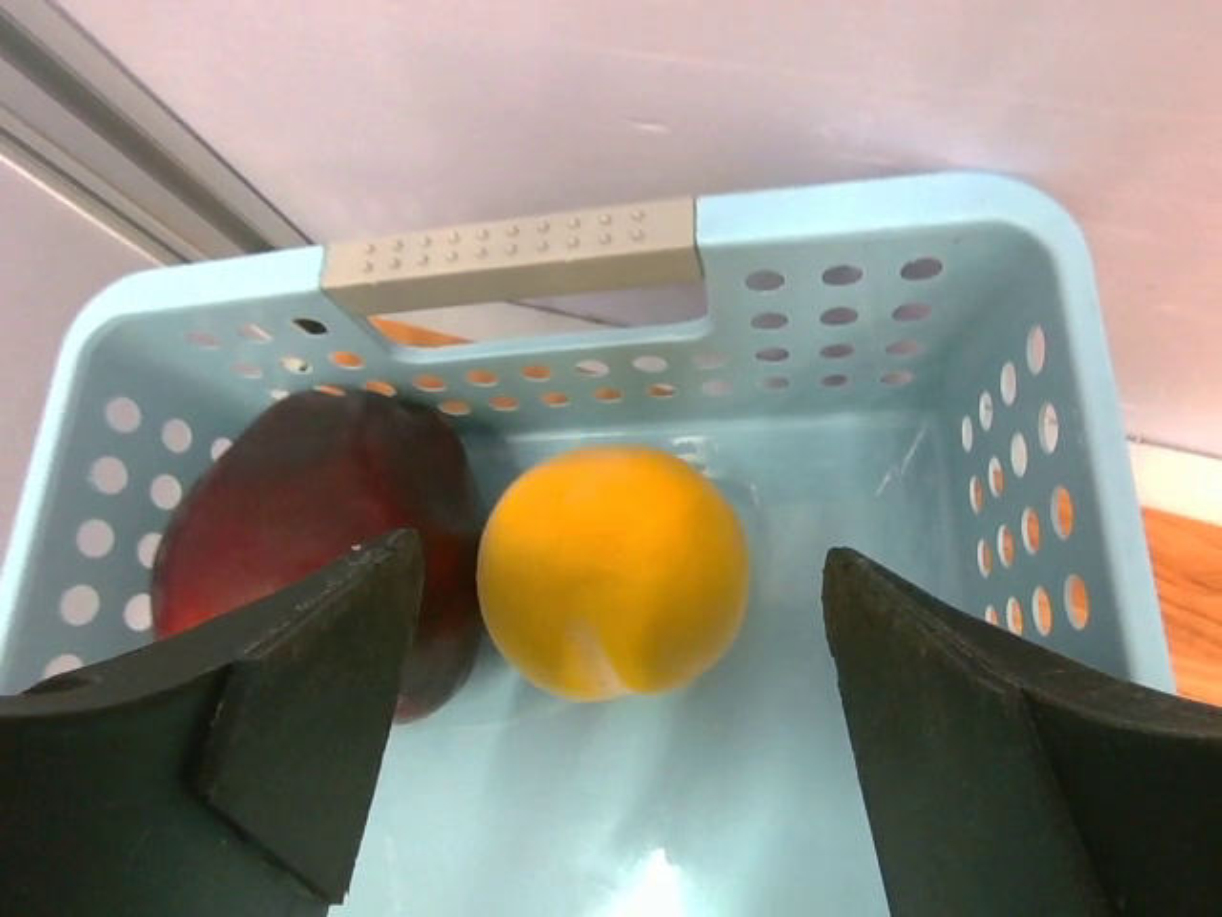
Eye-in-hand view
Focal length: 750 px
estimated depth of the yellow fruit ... 15 cm
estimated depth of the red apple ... 16 cm
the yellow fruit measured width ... 6 cm
